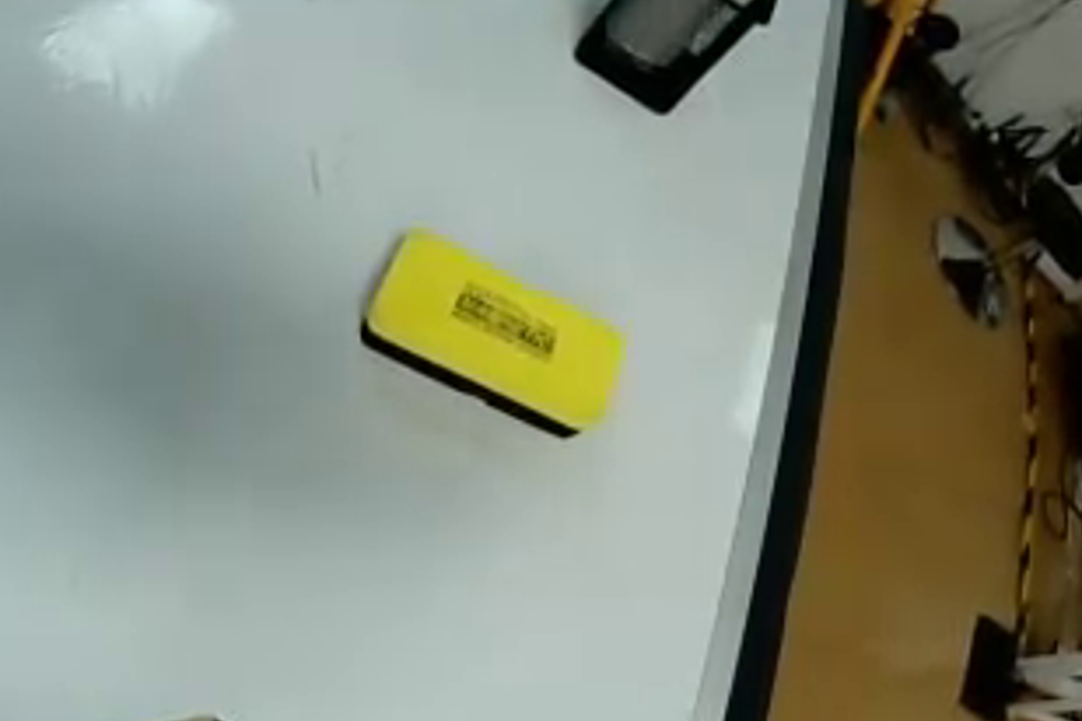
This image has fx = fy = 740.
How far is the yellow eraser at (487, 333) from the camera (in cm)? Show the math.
Actual span ≈ 10.9 cm
Endpoints: (382, 281), (610, 395)
Apparent span = √((610 − 382)² + (395 − 281)²) = 255 px
Distance from the camera = focal length × actual span / apparent span = 740 × 10.9 / 255 = 31.6 cm
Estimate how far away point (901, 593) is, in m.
1.548
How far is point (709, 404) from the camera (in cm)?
38.0
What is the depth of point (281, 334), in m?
0.276
